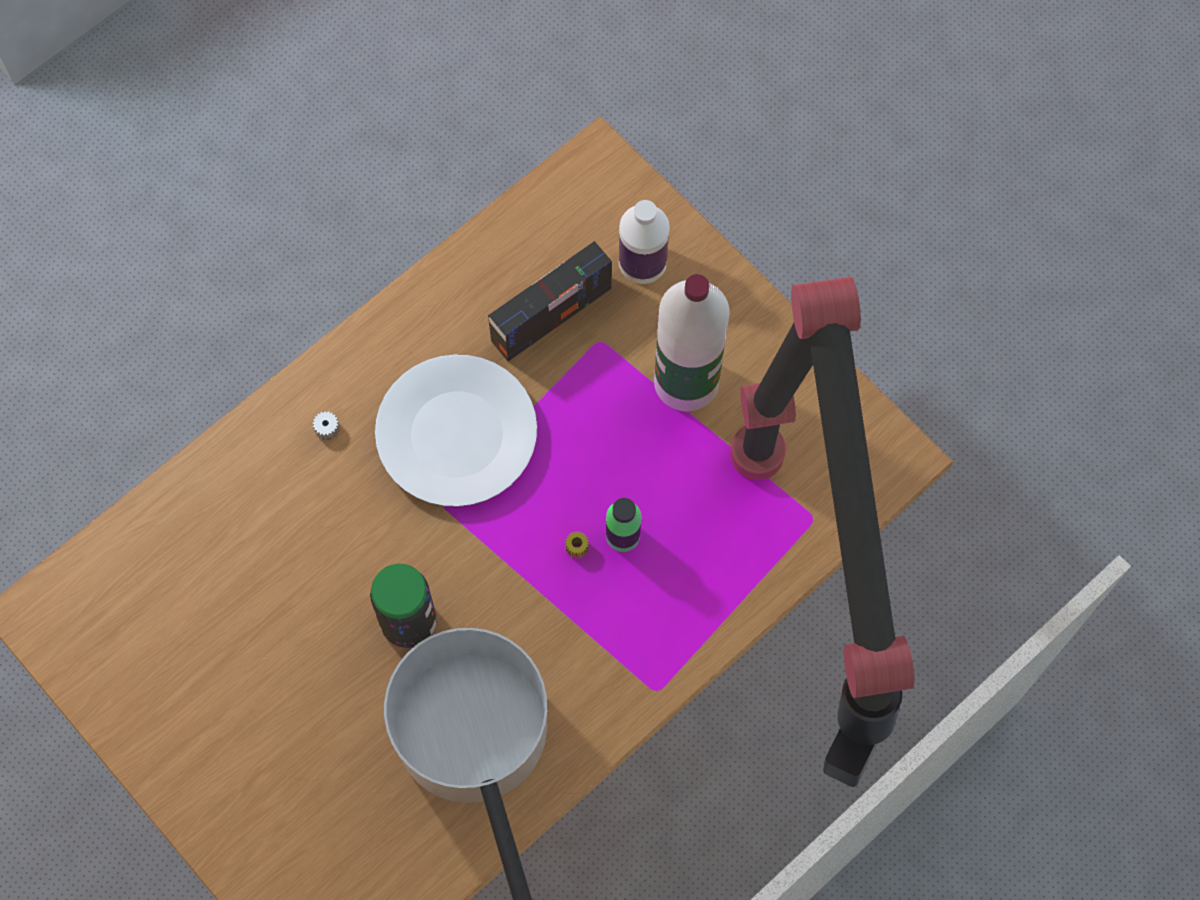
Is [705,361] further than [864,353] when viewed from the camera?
No

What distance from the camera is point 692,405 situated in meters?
2.794

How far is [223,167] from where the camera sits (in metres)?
3.609

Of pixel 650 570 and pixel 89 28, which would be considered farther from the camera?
pixel 89 28

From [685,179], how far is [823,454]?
0.950m

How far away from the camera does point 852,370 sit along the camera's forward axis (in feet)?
6.844

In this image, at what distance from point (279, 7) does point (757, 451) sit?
149.3 cm

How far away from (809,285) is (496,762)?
862 millimetres

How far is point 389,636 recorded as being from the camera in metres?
2.664

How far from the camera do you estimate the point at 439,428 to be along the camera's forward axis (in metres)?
2.800

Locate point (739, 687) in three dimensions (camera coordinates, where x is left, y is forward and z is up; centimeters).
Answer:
(-22.0, 329.7, -37.5)

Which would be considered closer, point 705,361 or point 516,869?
point 516,869

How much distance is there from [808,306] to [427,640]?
2.505 feet

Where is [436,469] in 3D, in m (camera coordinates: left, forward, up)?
(0.218, 2.780, -0.026)

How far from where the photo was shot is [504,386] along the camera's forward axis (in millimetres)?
2808

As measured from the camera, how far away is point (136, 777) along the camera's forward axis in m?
2.642

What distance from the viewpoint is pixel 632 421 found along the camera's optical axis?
280.8cm

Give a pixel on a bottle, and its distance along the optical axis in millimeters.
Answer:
(643, 243), 2769 millimeters
